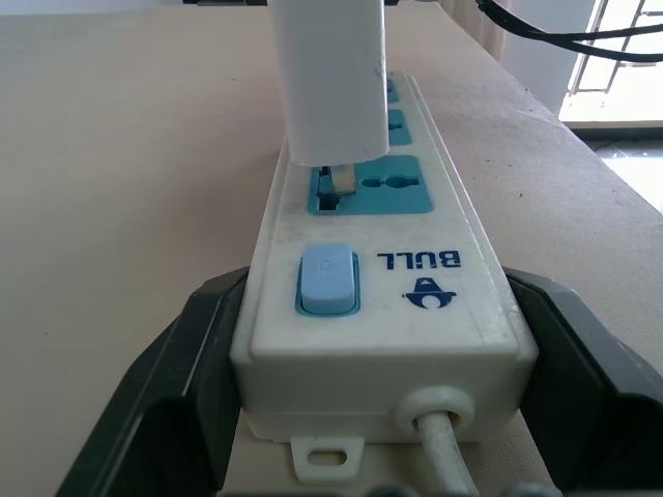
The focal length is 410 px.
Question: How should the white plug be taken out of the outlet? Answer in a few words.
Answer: Grip its body, pull straight out

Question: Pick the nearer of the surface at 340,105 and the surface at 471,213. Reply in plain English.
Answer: Looks like the surface at 340,105.

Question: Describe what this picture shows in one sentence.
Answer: A white power strip with blue outlets lies on a pale surface between two dark gripper fingers, with a white plug-in device above one of its outlets.

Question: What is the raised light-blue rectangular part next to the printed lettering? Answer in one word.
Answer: Switch

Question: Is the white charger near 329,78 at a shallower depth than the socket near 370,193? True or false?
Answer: true

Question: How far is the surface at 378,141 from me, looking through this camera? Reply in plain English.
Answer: Looks like 10 centimetres.

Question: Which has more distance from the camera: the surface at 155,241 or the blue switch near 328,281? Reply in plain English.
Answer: That's the surface at 155,241.

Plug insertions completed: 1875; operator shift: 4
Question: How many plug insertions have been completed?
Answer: 1875 plug insertions have been completed.

